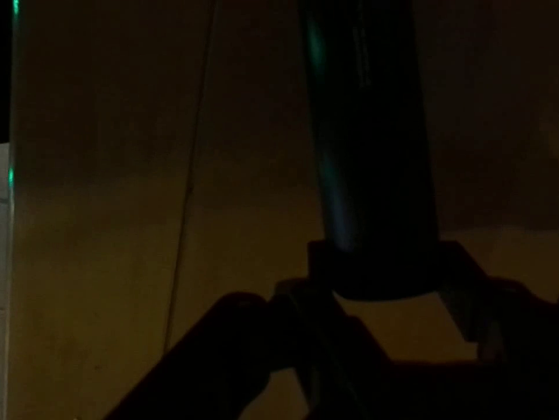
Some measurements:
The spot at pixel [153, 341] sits 22.5 cm from the camera.
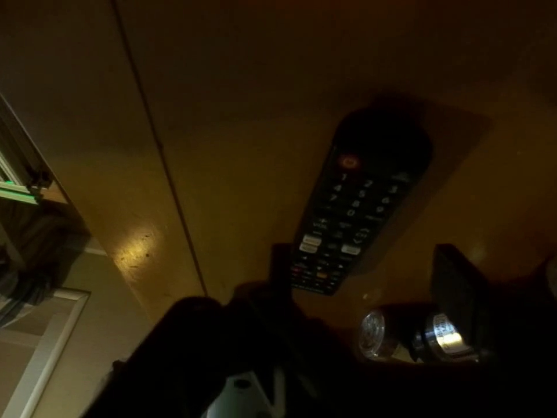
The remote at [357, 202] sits 21.4 cm from the camera.
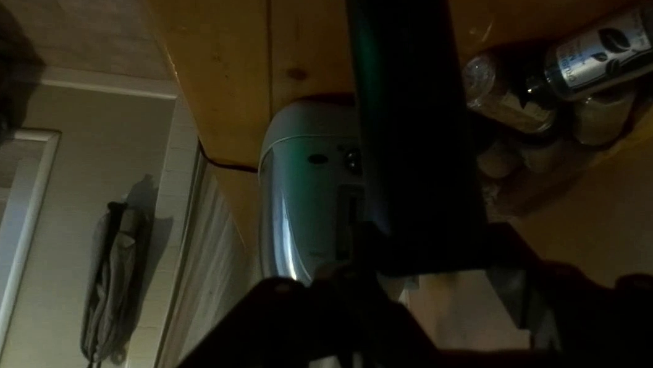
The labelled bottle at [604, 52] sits 27.7 cm from the camera.
